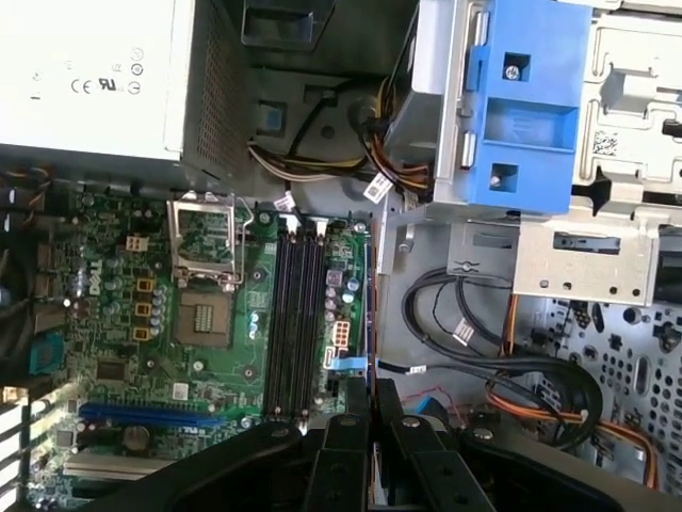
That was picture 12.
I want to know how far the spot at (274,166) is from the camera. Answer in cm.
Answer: 30.7 cm
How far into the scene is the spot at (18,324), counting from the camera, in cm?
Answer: 25.7 cm
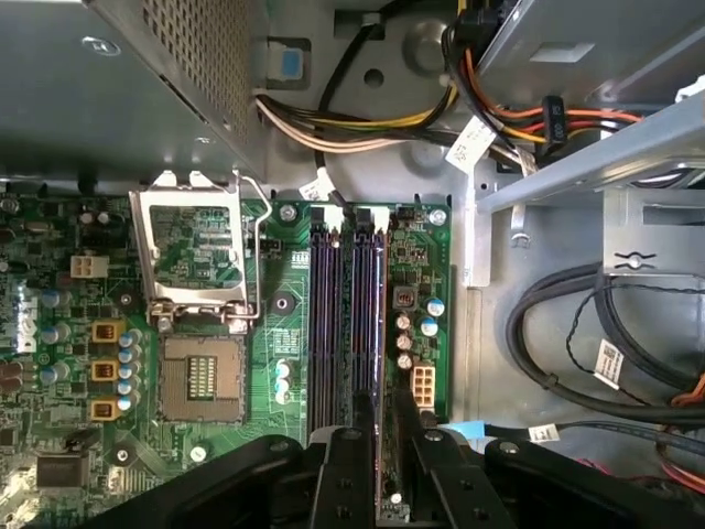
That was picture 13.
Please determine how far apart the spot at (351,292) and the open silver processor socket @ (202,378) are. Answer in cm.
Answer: 8.3 cm
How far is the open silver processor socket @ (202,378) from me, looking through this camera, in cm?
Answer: 20.7 cm
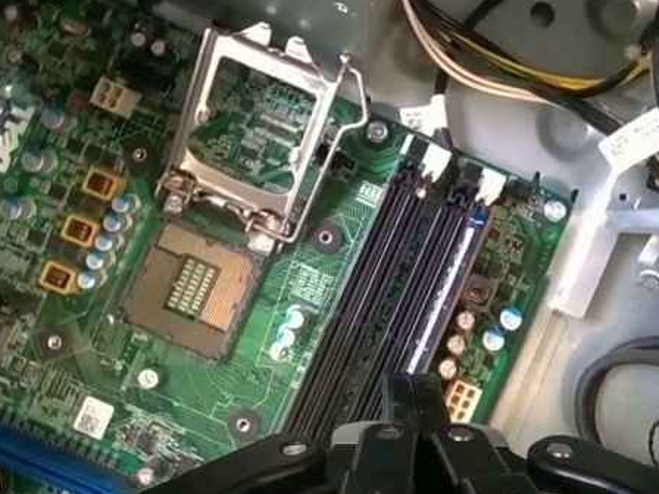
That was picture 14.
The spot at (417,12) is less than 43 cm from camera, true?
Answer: yes
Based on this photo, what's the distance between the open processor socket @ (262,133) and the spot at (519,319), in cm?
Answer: 11.5 cm
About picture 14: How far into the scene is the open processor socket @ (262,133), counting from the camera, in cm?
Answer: 21.4 cm
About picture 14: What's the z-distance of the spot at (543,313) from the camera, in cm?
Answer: 22.2 cm
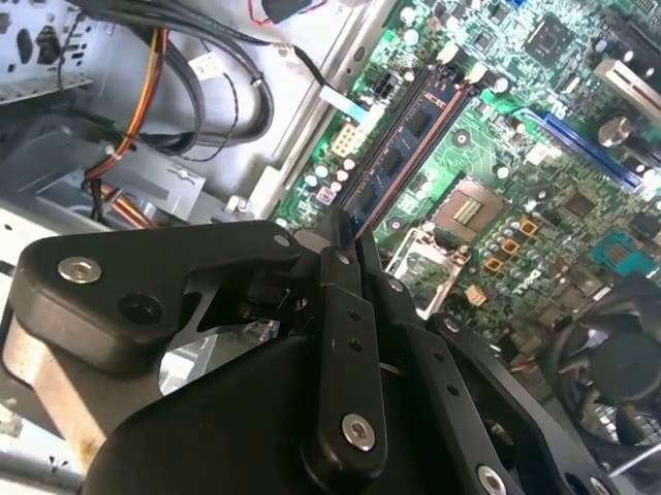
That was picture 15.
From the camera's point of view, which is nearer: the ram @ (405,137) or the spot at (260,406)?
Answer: the spot at (260,406)
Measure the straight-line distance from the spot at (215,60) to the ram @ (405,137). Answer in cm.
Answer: 12.7 cm
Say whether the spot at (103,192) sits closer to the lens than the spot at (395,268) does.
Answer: yes
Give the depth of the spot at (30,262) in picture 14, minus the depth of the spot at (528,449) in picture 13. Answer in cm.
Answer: 11.9 cm
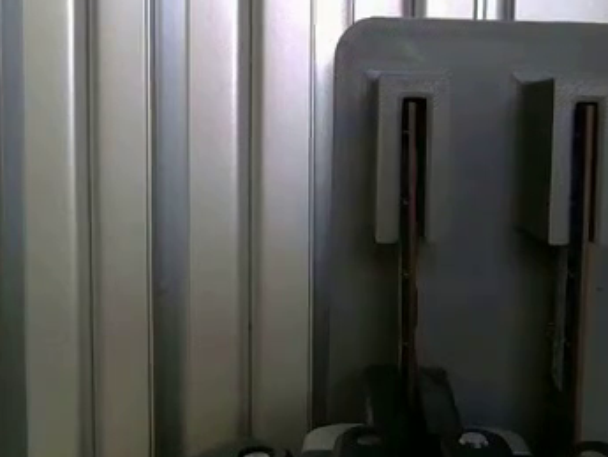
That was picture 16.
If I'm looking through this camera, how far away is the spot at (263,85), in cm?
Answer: 16.9 cm
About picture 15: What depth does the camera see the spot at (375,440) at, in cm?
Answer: 6.2 cm
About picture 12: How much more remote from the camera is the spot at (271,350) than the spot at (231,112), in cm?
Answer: 6.9 cm
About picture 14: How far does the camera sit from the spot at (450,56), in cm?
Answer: 20.6 cm
